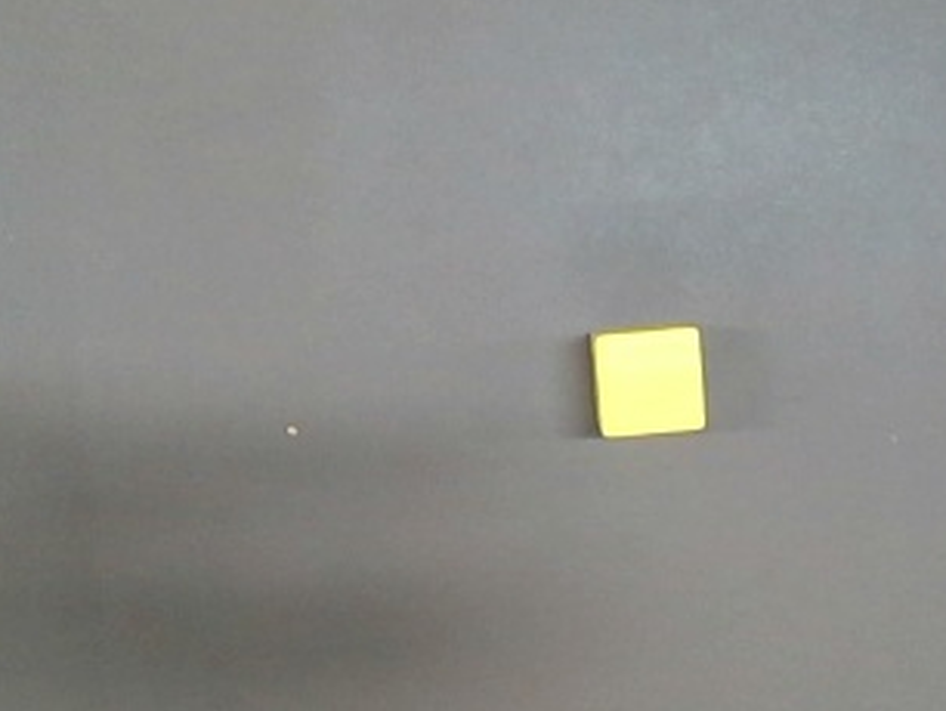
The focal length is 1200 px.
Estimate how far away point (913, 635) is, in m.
0.64
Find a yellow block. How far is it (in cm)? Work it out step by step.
Pixel: (647, 366)
Opposite edges: (597, 386), (702, 377)
Span in the image = sqrt((702 - 597)^2 + (386 - 377)^2) = 105 px
Actual span: about 5.0 cm
Distance = focal length * actual span / span in the image = 1200 * 5.0 / 105 = 57.1 cm
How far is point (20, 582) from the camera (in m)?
0.63
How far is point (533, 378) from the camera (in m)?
0.62
